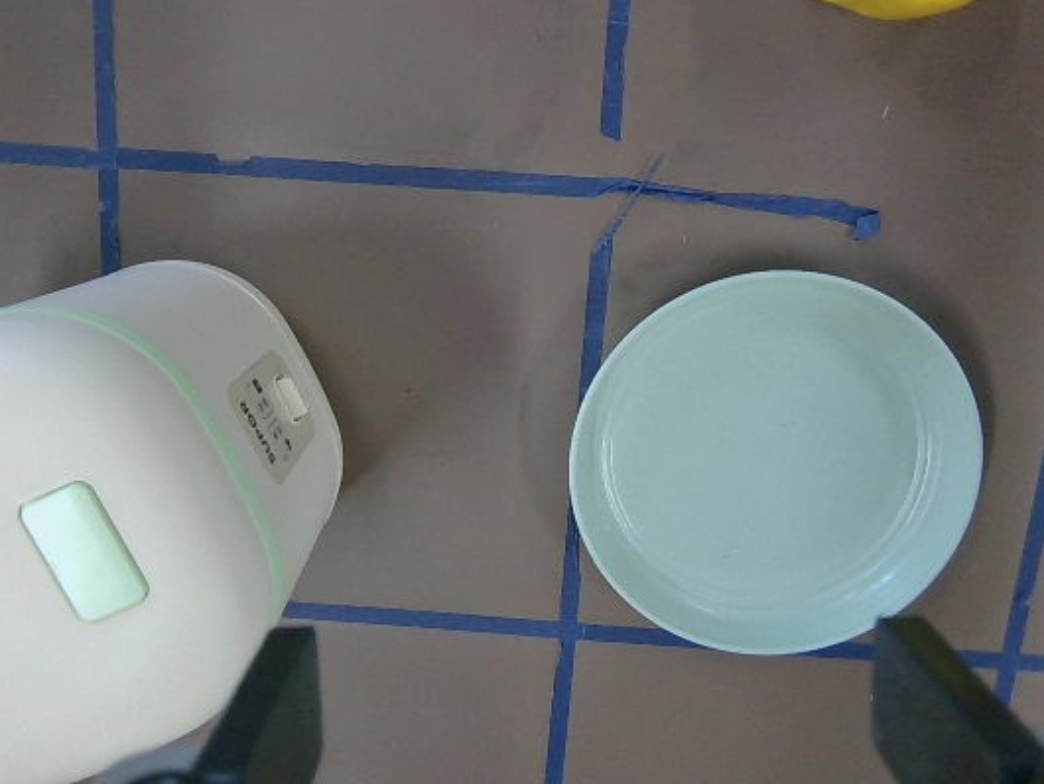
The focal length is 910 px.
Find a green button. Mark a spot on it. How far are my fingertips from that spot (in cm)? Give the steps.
Where the fingertips would meet: at (591, 647), depth: about 16.0 cm
Green button: at (73, 532), depth: about 28.8 cm
Forward = object depth - fingertip depth = 28.8 - 16.0 = 12.8 cm
Right of the fingertips: about -15.5 cm
Down from the fingertips: about 1.2 cm
Distance = sqrt(forward^2 + right^2 + down^2) = sqrt(12.8^2 + (-15.5)^2 + 1.2^2) = 20.1 cm
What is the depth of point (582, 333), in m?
0.458
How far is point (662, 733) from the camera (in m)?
0.506
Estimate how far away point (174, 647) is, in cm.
30.0
